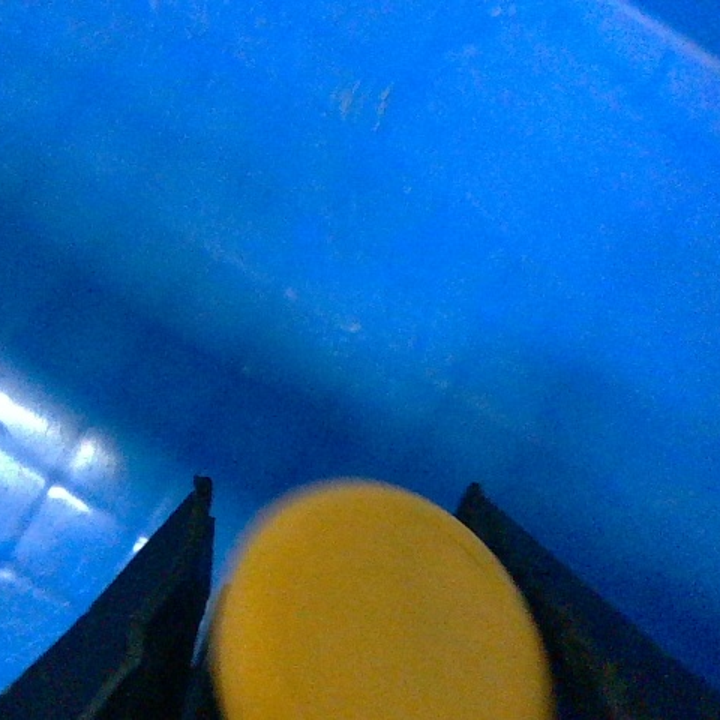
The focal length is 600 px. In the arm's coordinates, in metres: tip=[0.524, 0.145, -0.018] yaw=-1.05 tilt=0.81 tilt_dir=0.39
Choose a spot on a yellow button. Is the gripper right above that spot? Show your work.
Yellow button: pixel (381, 615)
Spot straight below the gripper: (332, 509)
Error right in the image ≈ -0.001 m
Error up in the image ≈ -0.013 m
Image right, in the arm's axes = (cos(yaw), sin(yaw)) = (cos(-1.05), sin(-1.05)) = (0.498, -0.867)
Image up, in the arm's axes = (-sin(yaw), cos(yaw)) = (0.867, 0.498)
Move = error right × image right + error up × image up = -0.001 × (0.498, -0.867) + (-0.013) × (0.867, 0.498) = (-0.012, -0.006) m
New position = tip + move = (0.524, 0.145) + (-0.012, -0.006) = (0.512, 0.139) m
Distance to move = √((-0.012)² + (-0.006)²) = 0.013 m
Lined up (within 0.02 m)? 0.013 < 0.02, so yes
